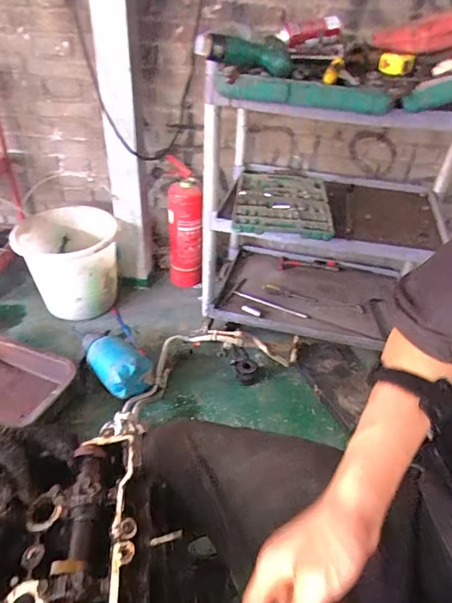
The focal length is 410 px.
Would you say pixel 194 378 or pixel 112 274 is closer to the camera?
pixel 194 378

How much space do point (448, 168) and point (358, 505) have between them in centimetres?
138.6

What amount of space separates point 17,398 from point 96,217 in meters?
0.698

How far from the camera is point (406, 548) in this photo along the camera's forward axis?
363 millimetres

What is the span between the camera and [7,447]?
44.3cm

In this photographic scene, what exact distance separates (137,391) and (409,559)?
3.003ft

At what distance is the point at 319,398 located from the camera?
1249mm

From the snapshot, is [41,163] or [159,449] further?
[41,163]

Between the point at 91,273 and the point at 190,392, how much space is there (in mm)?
551

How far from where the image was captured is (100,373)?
1.156m

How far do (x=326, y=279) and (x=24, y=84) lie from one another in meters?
1.348

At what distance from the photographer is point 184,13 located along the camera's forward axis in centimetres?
141.3

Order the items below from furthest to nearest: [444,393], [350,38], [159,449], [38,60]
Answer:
[38,60] > [350,38] > [159,449] > [444,393]

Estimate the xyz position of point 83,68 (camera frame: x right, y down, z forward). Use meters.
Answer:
(-0.513, -0.841, 1.492)

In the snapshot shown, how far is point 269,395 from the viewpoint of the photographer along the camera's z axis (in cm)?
127.1

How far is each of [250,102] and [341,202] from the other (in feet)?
1.730

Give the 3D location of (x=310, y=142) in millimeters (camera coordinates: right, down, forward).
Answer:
(328, -618, 1605)

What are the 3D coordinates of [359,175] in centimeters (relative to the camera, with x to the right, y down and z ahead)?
(50.4, -47.6, 155.9)

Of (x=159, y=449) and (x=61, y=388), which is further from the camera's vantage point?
(x=61, y=388)

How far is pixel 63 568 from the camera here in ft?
1.208

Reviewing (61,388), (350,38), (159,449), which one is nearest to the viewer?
(159,449)

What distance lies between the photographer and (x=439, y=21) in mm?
836

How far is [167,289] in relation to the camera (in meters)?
1.713
